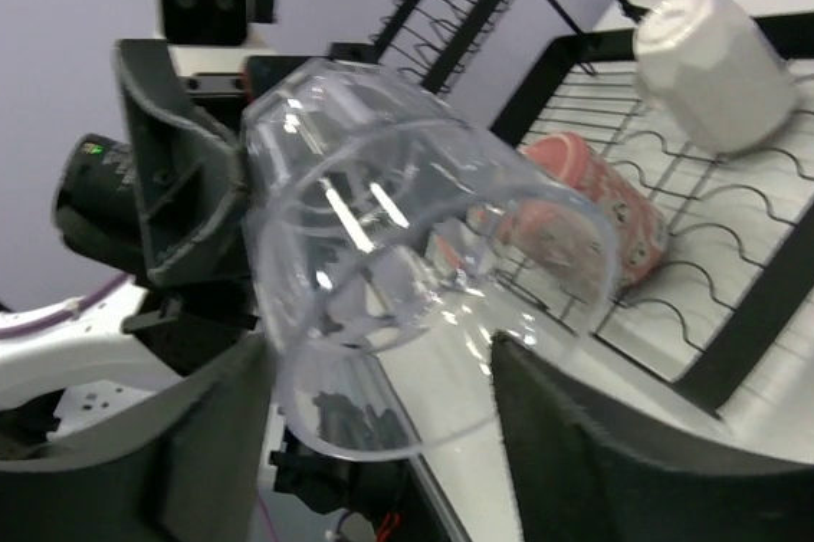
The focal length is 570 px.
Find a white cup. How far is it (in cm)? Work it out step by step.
Position in the image: (712, 71)
Endpoints: (650, 10), (772, 132)
Size in pixels = sqrt((772 - 650)^2 + (132 - 10)^2) = 173 px
Real size ≈ 13.2 cm
Depth = focal length * real size / size in pixels = 570 * 13.2 / 173 = 43.5 cm
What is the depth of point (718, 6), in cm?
38.8
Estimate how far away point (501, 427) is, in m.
0.142
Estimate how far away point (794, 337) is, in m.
0.369
